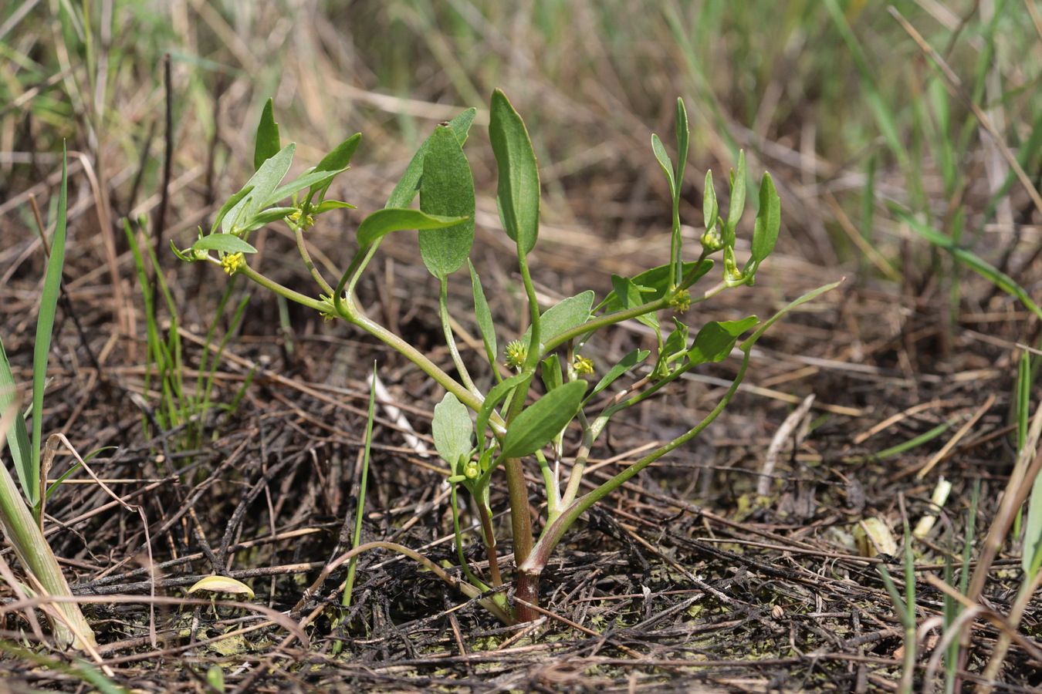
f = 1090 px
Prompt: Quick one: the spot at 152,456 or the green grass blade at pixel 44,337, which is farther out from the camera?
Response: the spot at 152,456

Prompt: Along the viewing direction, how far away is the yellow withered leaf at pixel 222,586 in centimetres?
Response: 20.5 centimeters

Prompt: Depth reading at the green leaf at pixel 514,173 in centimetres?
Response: 18.2 centimeters

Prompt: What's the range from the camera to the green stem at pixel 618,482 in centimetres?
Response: 19.9 centimeters

